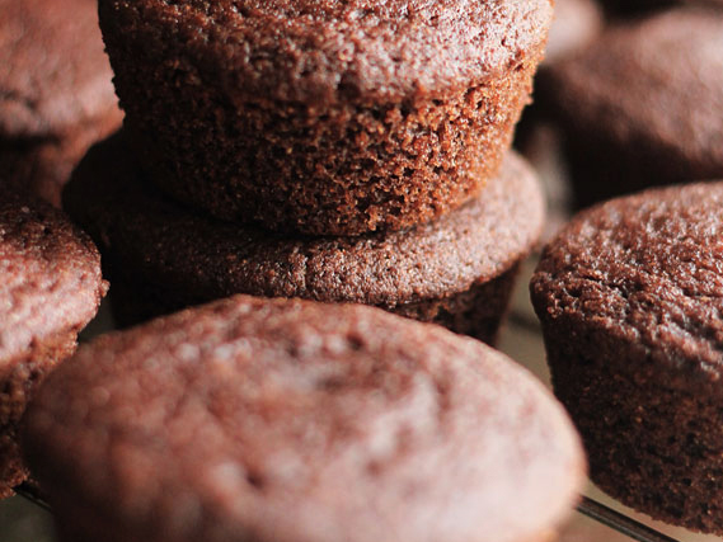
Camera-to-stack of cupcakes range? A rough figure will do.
about 259 millimetres

